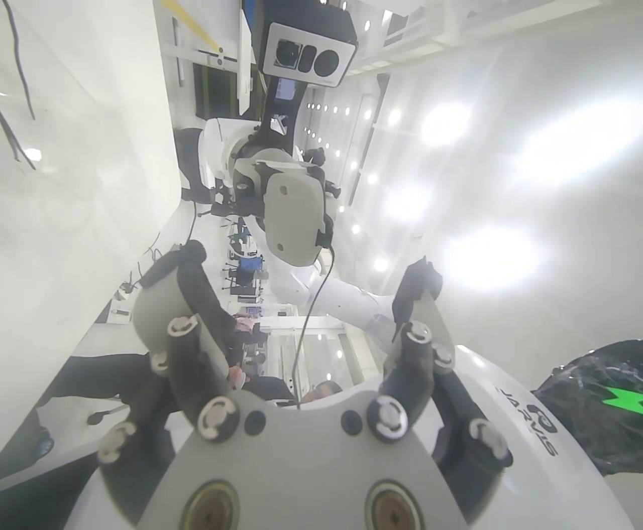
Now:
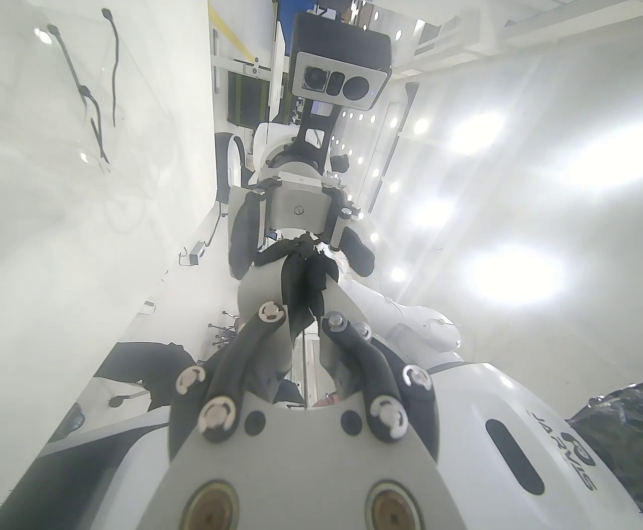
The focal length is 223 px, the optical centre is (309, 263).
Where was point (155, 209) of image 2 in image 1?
[102, 212]
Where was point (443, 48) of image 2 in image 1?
[410, 39]
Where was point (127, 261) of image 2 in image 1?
[70, 271]
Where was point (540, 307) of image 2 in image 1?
[512, 286]
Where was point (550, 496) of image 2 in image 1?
[518, 466]
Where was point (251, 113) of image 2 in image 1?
[221, 107]
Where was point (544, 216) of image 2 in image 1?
[511, 200]
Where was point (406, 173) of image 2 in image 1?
[382, 165]
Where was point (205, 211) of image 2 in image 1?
[167, 212]
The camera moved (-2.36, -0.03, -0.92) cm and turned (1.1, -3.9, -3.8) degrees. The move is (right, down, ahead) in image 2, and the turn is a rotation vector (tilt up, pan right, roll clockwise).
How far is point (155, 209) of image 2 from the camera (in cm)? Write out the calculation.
Same point in image 1: (102, 212)
Lens distortion: small
With the camera's turn undone = (102, 212) rotated by (-1.1, 3.9, 3.8) degrees = (133, 207)
Disparity in x = 133 - 155 = -22 px
Pixels from centre = 133 - 309 = -176 px
Depth = (focal length * move right - pixels from centre * move ahead) / disparity = (223 * (-2.36) - (-176) * (-0.92)) / (-22) = (-526.28 - 161.92) / (-22) = -688.2 / (-22) = 31.3 cm
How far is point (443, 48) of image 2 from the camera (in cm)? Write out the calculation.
Same point in image 1: (410, 39)
Lens distortion: small
With the camera's turn undone = (410, 39) rotated by (-1.1, 3.9, 3.8) degrees = (442, 47)
Disparity in x = 442 - 443 = -1 px, too small to triangulate
Estimated depth ~ 450.4 cm
